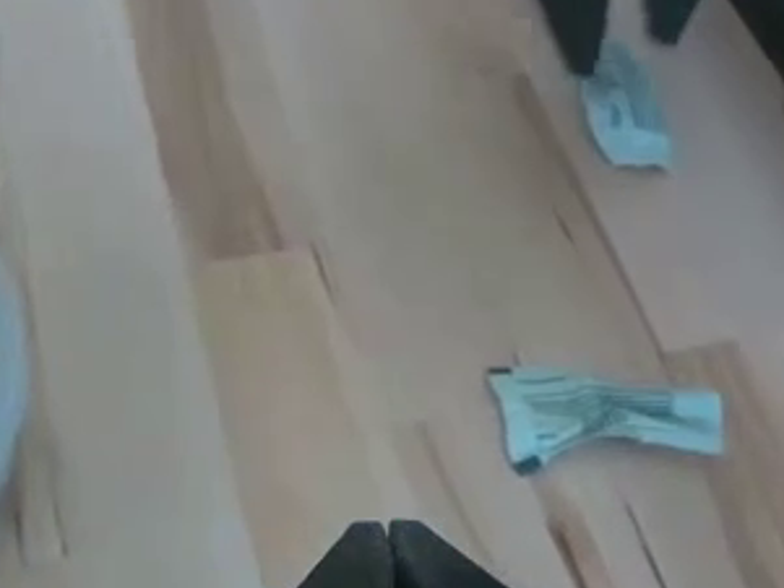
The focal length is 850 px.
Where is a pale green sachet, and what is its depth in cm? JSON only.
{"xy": [566, 407], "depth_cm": 23.0}
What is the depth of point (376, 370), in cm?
23.6
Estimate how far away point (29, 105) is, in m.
0.267
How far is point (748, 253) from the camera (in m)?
0.265
